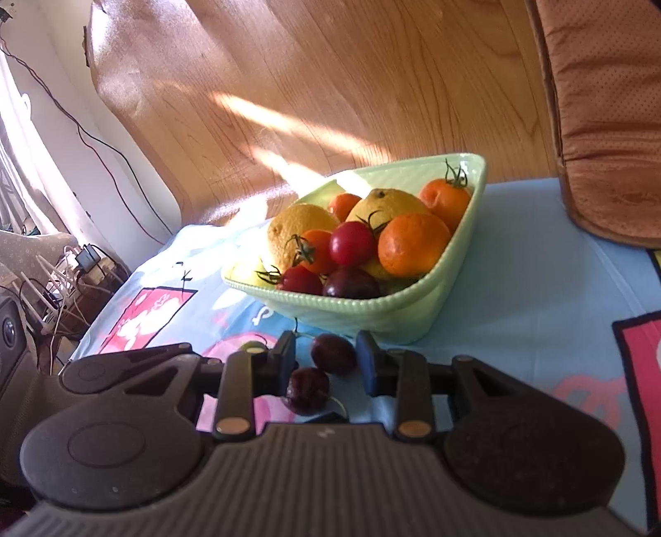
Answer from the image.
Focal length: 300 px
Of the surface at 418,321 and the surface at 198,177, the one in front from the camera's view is the surface at 418,321.
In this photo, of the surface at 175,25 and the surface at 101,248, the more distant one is the surface at 101,248.
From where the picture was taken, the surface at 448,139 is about 11.8 inches away.
